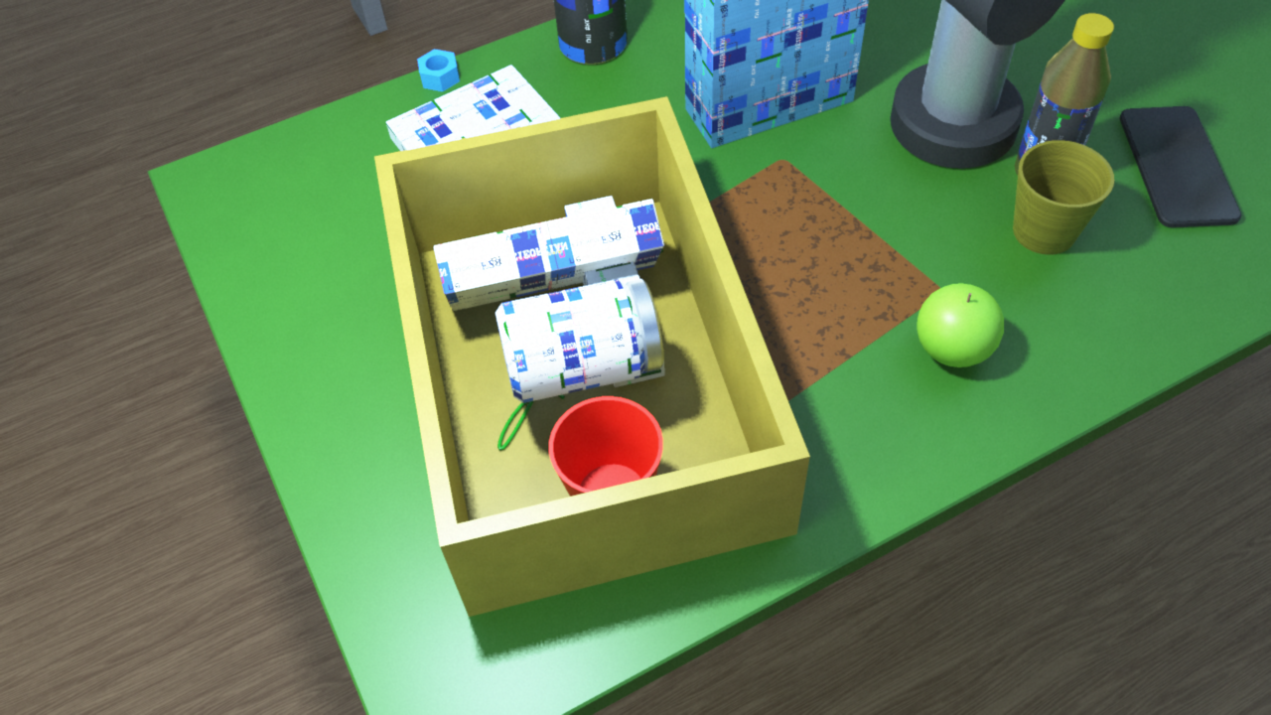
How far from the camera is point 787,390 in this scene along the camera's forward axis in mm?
969

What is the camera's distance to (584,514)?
78.0 cm

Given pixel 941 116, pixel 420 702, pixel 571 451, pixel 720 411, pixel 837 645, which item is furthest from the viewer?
pixel 837 645

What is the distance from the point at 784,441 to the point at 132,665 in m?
1.32

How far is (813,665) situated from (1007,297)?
83.1cm

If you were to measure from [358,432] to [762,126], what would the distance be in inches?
19.59

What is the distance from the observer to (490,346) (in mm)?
1005

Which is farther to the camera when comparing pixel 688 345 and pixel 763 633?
pixel 763 633

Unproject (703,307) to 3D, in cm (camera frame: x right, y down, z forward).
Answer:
(5.9, -4.3, 99.2)

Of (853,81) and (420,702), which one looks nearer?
(420,702)

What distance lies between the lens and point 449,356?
3.283ft

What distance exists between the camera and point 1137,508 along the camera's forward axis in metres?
1.80

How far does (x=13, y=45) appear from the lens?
2568 millimetres

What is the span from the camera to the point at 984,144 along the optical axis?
42.61 inches

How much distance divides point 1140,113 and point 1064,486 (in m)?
0.85

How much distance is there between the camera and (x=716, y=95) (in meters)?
1.08

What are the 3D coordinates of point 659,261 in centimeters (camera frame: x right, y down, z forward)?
(2.2, -8.8, 105.3)
